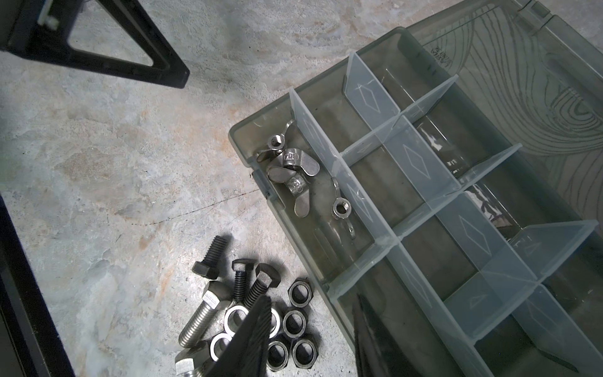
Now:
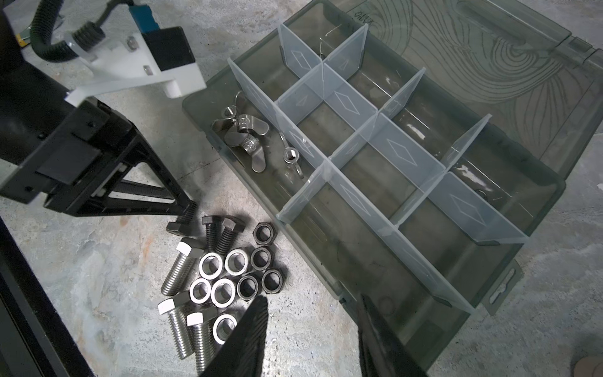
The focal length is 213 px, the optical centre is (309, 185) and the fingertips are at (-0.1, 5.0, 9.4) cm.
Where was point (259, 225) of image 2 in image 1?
[297, 283]
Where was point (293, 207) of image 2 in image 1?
[347, 281]
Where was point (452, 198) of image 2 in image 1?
[528, 304]
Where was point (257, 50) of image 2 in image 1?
[321, 78]
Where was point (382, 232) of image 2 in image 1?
[442, 329]
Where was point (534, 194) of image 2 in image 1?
out of view
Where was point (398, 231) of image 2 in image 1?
[471, 345]
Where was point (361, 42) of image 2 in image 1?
[442, 91]
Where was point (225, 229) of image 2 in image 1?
[257, 280]
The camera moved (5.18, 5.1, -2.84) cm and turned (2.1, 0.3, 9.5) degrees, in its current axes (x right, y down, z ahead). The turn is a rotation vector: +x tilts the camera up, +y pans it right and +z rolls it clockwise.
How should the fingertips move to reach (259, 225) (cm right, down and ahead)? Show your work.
Match in image 1: (297, 283)
Lens distortion: small
Corrected for the turn = (297, 283) rotated by (-2.1, -0.3, -9.5) degrees = (313, 293)
Parallax in y = 293 − 225 = 68 px
Pixels from centre = 293 − 185 = 108 px
Depth = (focal length × move down − pixels from centre × move ahead) / parallax = (213 × 5.1 − 108 × (-2.84)) / 68 = (1086.3 − (-306.72)) / 68 = 1393.02 / 68 = 20.5 cm
Right of the camera ≈ -4.8 cm
Down from the camera ≈ 3.7 cm
Offset = (right, down, depth) − fingertips = (-4.8, 3.7, 20.5) − (-0.1, 5.0, 9.4) = (-4.7, -1.3, 11.1) cm
Between the fingers? no
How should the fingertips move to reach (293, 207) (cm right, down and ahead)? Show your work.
Match in image 1: (347, 281)
Lens distortion: small
Corrected for the turn = (347, 281) rotated by (-2.1, -0.3, -9.5) degrees = (363, 283)
Parallax in y = 283 − 207 = 76 px
Pixels from centre = 283 − 185 = 98 px
Depth = (focal length × move down − pixels from centre × move ahead) / parallax = (213 × 5.1 − 98 × (-2.84)) / 76 = (1086.3 − (-278.32)) / 76 = 1364.62 / 76 = 18.0 cm
Right of the camera ≈ -1.3 cm
Down from the camera ≈ 1.7 cm
Offset = (right, down, depth) − fingertips = (-1.3, 1.7, 18.0) − (-0.1, 5.0, 9.4) = (-1.2, -3.3, 8.6) cm
Between the fingers? no
